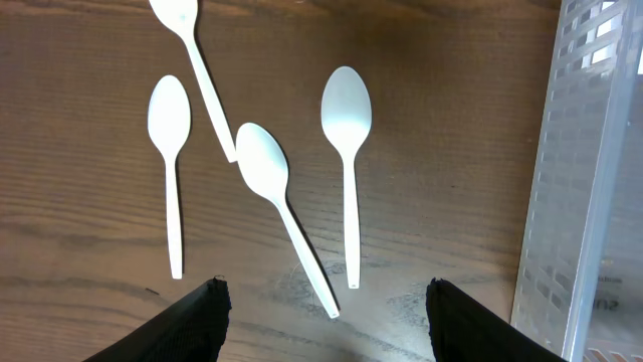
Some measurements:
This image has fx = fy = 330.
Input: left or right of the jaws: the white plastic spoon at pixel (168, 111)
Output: left
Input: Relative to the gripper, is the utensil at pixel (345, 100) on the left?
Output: Nope.
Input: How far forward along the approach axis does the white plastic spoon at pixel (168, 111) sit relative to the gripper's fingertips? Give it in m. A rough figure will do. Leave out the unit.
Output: 0.19
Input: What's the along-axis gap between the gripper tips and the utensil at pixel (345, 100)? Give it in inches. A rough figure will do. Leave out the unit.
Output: 7
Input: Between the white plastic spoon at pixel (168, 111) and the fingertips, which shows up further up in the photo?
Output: The white plastic spoon at pixel (168, 111).
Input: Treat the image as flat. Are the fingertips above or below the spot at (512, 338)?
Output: Above.
